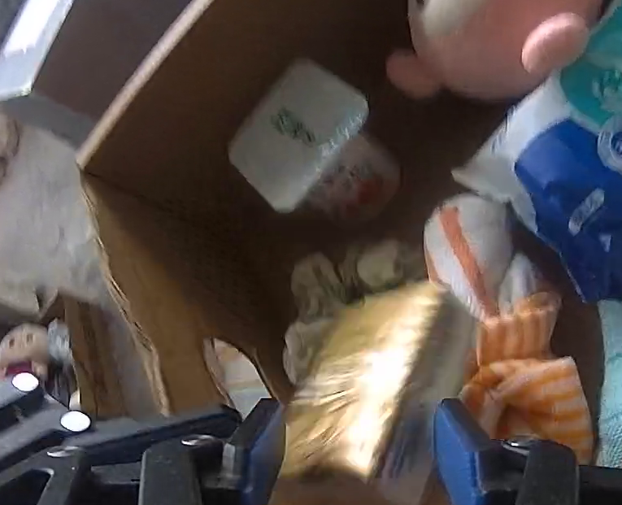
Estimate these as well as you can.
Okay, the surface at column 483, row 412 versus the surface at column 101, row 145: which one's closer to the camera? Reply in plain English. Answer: The surface at column 483, row 412, I think.
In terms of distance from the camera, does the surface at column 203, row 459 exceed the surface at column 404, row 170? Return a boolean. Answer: false
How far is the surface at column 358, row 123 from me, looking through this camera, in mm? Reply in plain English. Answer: 269 millimeters, roughly.
